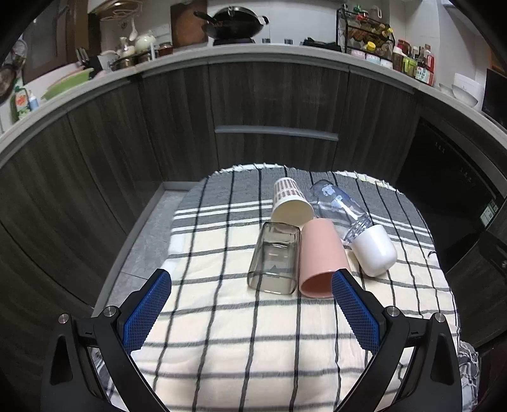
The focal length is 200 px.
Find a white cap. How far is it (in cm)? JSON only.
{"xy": [374, 250], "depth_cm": 24.9}
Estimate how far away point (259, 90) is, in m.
0.707
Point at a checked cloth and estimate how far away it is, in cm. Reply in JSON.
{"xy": [221, 317], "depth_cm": 24.2}
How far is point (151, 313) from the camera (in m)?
0.077
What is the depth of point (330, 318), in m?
0.235
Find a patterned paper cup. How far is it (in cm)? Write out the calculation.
Location: (290, 203)
Endpoints: (273, 200), (309, 203)
Span in the image = sqrt((309 - 273)**2 + (203 - 200)**2) = 36 px
Physical span ~ 6.1 cm
Depth = focal length * physical span / span in the image = 200 * 6.1 / 36 = 33.9 cm
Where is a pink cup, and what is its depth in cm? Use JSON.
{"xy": [320, 257], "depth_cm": 24.1}
